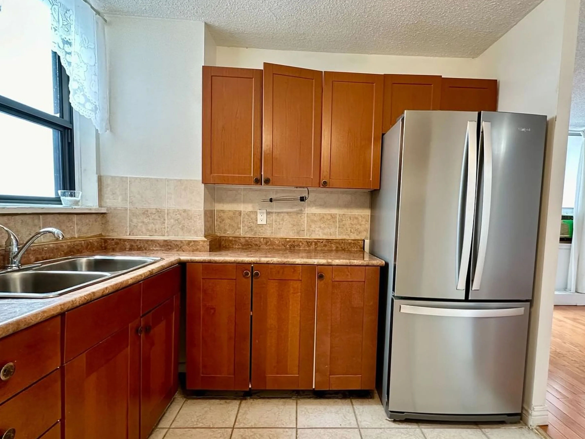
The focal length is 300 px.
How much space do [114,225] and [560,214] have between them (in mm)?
2826

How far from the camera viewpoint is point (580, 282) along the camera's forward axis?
12.6 feet

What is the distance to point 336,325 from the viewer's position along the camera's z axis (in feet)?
6.21

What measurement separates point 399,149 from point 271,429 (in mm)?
1739

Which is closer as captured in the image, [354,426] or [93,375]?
[93,375]

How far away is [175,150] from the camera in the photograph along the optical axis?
2.24m

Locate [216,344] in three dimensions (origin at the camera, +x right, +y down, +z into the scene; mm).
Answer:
(-476, 806, 1931)

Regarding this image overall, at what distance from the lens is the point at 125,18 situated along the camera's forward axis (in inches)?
88.0

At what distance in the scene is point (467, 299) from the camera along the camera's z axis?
1.64 meters

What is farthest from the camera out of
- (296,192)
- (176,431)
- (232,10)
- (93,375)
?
(296,192)

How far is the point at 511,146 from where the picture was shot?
1.59 meters

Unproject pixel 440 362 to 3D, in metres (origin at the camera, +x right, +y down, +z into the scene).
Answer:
(0.87, 0.83, 1.66)

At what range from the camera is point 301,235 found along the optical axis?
2.49 meters

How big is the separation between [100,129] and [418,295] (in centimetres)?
228

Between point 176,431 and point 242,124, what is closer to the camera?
point 176,431

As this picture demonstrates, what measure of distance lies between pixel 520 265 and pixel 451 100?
1274mm

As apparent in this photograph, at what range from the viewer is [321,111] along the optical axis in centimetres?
216

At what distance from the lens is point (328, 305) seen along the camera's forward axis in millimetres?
1891

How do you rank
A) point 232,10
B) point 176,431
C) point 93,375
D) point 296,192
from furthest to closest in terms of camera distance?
point 296,192
point 232,10
point 176,431
point 93,375

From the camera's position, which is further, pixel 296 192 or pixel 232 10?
pixel 296 192

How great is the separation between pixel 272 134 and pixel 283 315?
122cm

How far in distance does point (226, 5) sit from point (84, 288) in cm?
186

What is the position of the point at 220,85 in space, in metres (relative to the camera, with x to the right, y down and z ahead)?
(-0.48, -0.91, 2.16)
